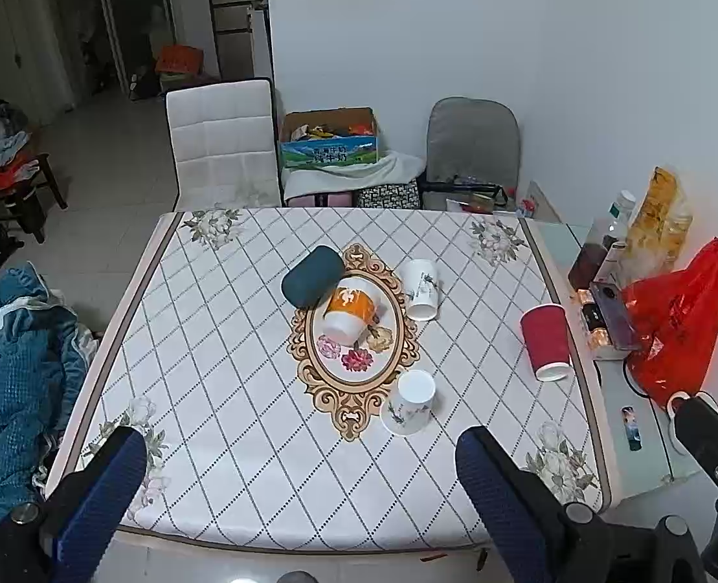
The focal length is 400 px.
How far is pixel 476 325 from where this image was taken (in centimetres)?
69.1

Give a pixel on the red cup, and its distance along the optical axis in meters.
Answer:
[546, 341], 0.603 meters

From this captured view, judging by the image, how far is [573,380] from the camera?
0.622 metres

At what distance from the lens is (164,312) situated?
66.0 cm

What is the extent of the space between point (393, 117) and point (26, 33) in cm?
463.6

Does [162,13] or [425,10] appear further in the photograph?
[162,13]

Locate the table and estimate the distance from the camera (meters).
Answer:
(231, 458), 0.492 meters

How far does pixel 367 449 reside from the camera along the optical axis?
0.522 m

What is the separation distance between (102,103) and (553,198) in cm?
475.7

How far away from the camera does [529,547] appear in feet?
0.227

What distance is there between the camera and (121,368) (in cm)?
57.0

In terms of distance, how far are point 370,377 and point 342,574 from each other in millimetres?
778

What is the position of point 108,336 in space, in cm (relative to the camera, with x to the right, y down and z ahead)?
(-45.1, 7.8, 61.0)

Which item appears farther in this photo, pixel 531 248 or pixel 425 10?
pixel 425 10

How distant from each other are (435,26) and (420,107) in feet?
1.114

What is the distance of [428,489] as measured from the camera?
486 millimetres

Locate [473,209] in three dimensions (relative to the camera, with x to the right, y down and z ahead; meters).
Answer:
(0.434, -0.305, 1.421)

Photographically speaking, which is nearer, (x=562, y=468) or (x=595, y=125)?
(x=562, y=468)

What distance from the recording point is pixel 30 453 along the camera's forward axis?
2.269 ft
